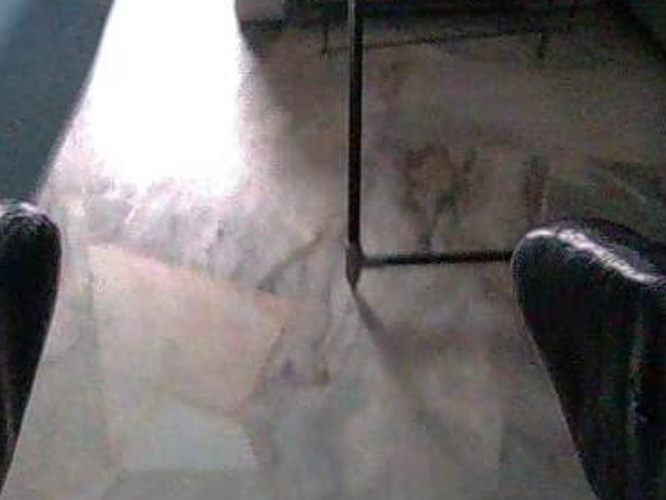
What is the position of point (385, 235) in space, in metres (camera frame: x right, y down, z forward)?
(0.078, -0.023, 1.151)

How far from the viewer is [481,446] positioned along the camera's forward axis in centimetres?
90.5

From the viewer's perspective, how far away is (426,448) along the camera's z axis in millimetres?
896

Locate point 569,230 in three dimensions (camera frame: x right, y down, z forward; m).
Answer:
(0.030, -0.003, 0.099)

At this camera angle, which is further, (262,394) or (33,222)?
(262,394)

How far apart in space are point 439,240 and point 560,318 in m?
1.057

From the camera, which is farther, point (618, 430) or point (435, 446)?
point (435, 446)

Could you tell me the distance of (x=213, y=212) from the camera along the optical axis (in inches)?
45.53

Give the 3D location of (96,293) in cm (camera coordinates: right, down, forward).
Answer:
(-33.3, 6.2, 101.3)

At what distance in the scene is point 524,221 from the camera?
3.897 ft

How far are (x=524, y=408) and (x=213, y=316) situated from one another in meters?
0.411

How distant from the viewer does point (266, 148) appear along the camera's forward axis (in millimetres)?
1284

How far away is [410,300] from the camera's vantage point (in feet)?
3.459

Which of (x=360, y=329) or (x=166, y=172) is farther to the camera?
(x=166, y=172)

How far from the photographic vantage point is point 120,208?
3.746 feet

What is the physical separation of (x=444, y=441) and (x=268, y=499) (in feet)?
0.724

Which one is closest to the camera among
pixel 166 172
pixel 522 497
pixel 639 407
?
pixel 639 407

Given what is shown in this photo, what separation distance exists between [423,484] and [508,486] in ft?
0.313

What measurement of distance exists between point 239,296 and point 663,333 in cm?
97.1

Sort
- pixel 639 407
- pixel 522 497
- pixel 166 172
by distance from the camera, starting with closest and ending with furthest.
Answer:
1. pixel 639 407
2. pixel 522 497
3. pixel 166 172

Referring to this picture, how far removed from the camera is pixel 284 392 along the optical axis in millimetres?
929

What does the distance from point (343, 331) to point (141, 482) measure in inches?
12.90

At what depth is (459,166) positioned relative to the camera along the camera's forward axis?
1277 millimetres
